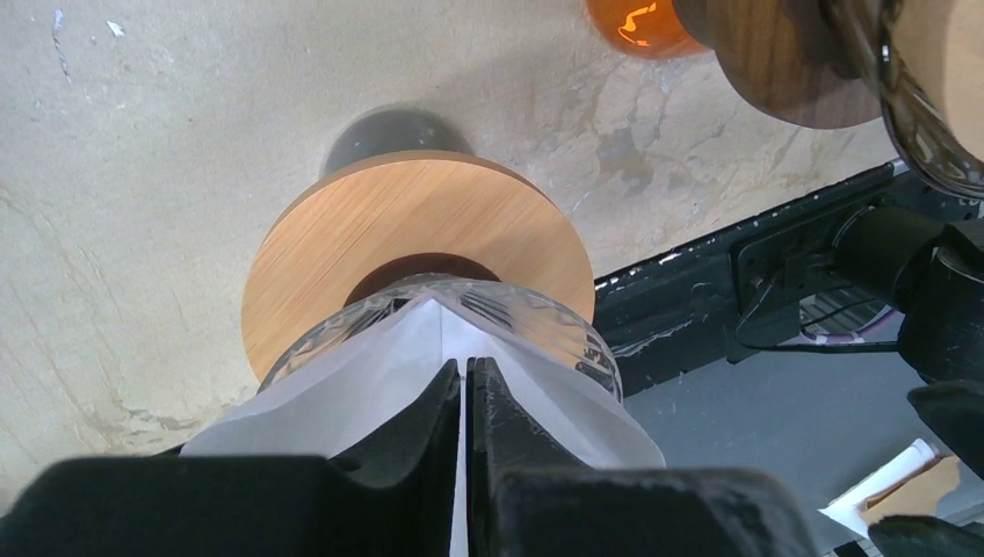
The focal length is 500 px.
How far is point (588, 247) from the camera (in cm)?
33.8
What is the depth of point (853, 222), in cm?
35.2
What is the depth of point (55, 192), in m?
0.253
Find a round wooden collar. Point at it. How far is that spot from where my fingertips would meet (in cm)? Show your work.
Where the fingertips would meet: pixel (473, 368), depth ≈ 14.8 cm
Round wooden collar: pixel (347, 232), depth ≈ 14.9 cm
Forward = object depth - fingertip depth = 14.9 - 14.8 = 0.1 cm
Right of the fingertips ≈ -3.8 cm
Down from the fingertips ≈ -4.0 cm
Distance = √(forward² + right² + down²) = √(0.1² + (-3.8)² + (-4.0)²) = 5.5 cm
